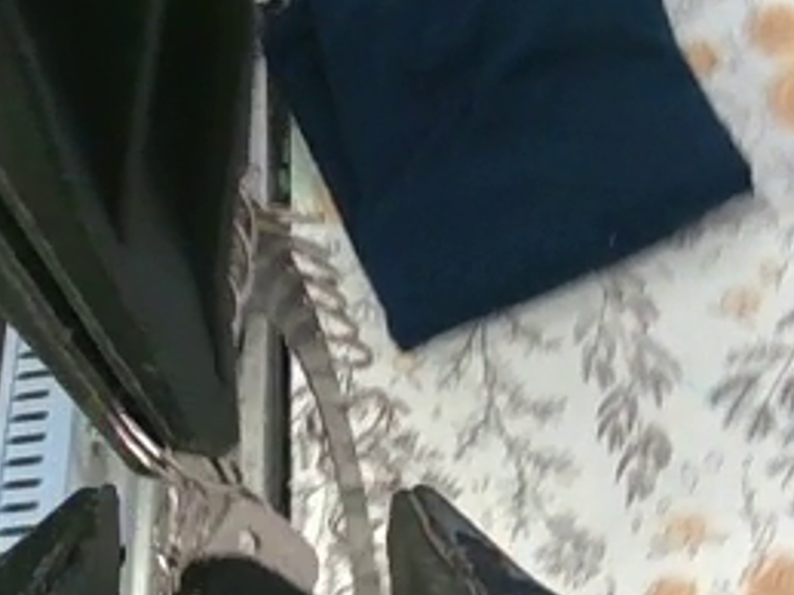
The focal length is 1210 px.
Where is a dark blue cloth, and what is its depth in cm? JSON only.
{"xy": [485, 84], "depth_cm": 51.8}
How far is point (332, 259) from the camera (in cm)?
53.5
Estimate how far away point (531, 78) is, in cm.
51.0
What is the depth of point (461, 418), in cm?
48.4
